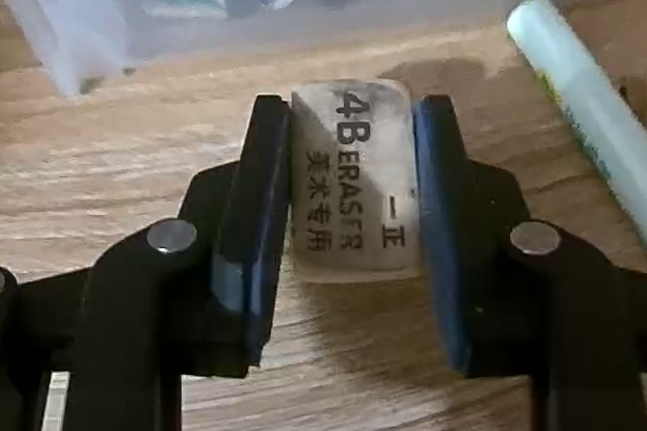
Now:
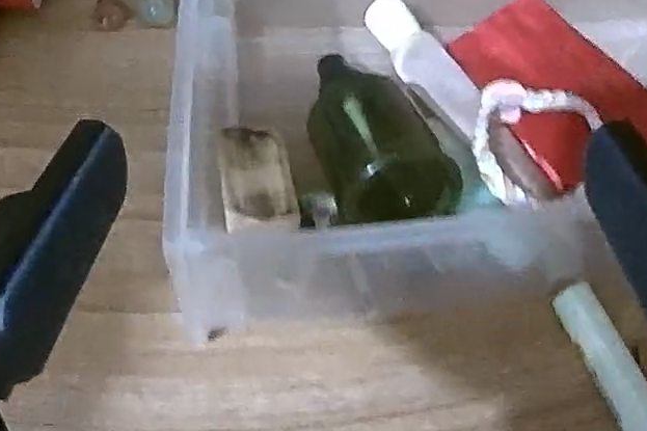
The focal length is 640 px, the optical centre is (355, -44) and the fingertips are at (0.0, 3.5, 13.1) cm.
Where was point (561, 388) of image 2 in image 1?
[529, 135]
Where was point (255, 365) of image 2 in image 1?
[135, 118]
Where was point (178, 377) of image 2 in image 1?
[45, 141]
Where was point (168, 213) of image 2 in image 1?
out of view
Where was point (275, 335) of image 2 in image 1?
[160, 79]
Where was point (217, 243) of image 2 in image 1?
out of view
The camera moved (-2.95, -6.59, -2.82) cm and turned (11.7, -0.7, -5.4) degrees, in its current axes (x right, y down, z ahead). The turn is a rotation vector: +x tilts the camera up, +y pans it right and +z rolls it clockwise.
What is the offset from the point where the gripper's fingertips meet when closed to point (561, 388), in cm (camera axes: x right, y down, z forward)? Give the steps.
Match in image 1: (529, 135)
Lens distortion: too large to triangulate
Estimated depth: about 17.7 cm
Right of the camera: about 7.2 cm
Down from the camera: about 15.1 cm
From the fingertips = (right, down, depth) - fingertips = (7.2, 15.1, 17.7) - (0.0, 3.5, 13.1) = (7.2, 11.6, 4.6) cm
Would closing now pinch that exact spot? no
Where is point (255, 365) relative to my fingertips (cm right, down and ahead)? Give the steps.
Match in image 1: (135, 118)
Lens distortion: large, but it has little effect on this depth
Corrected for the turn = (135, 118) rotated by (-11.7, 0.7, 5.4) degrees = (106, 242)
Shift in x = 106 - 255 = -149 px
Pixels from centre = 106 - 355 = -249 px
Depth = (focal length * move right - pixels from centre * move ahead) / shift = (640 * (-2.95) - (-249) * (-2.82)) / (-149) = (-1888 - 702.18) / (-149) = -2590.18 / (-149) = 17.4 cm
Right of the camera: about -3.2 cm
Down from the camera: about 13.2 cm
From the fingertips = (right, down, depth) - fingertips = (-3.2, 13.2, 17.4) - (0.0, 3.5, 13.1) = (-3.2, 9.7, 4.3) cm
Would closing now pinch that exact spot? no
